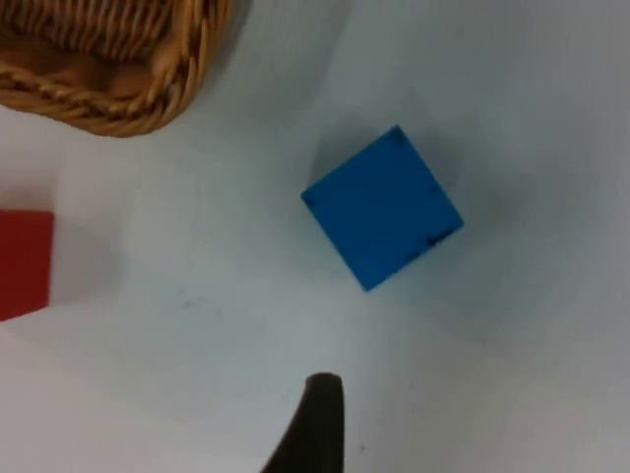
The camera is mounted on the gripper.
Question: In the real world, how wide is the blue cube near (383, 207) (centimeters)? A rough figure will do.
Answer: About 5 cm

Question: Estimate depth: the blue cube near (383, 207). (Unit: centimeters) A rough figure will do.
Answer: About 25 cm

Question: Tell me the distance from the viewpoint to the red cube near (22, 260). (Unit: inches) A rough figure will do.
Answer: About 11 in

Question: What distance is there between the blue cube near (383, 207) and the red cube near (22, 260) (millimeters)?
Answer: About 166 mm

